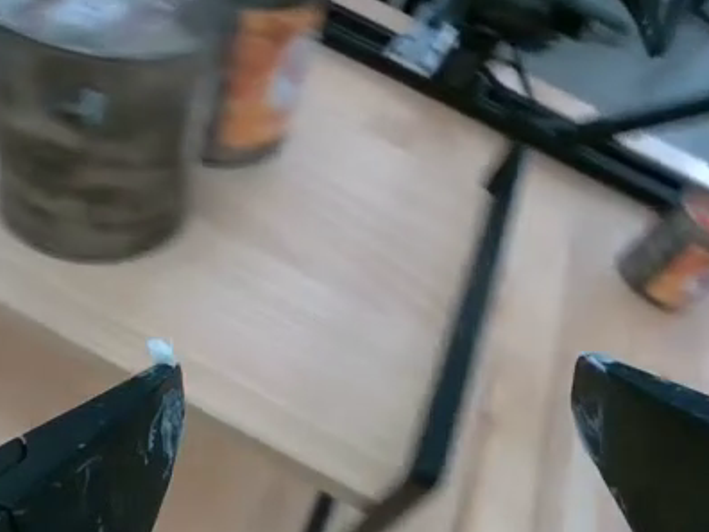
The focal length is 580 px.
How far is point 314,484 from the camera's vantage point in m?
0.19

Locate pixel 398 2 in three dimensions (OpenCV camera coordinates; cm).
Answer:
(7.2, -44.2, 98.6)

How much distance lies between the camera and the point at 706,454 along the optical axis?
0.08 meters

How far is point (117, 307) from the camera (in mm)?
204

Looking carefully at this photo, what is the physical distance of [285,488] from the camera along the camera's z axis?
328 millimetres

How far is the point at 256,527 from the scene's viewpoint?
0.31 meters

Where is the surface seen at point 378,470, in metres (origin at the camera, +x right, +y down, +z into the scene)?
(0.008, 0.069, 0.195)

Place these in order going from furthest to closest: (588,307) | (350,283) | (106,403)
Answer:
(588,307) → (350,283) → (106,403)

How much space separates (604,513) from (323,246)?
0.930 ft

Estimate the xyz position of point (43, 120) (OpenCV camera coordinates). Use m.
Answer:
(-0.092, -0.043, 0.167)

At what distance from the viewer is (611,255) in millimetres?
589

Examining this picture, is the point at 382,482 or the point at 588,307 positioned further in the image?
the point at 588,307

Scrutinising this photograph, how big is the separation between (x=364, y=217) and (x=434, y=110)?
425mm

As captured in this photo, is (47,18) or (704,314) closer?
(47,18)

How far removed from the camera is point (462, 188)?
31.8cm

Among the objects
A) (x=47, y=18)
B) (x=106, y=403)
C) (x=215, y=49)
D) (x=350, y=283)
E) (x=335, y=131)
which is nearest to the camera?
(x=106, y=403)

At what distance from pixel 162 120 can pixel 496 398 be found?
327mm

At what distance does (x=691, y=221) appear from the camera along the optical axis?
51.3cm

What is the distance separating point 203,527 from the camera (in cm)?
29.8

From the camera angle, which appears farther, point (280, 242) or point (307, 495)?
point (307, 495)

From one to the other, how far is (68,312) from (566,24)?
36.96 inches

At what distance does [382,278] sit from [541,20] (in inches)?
19.32

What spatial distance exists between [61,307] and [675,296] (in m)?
0.53
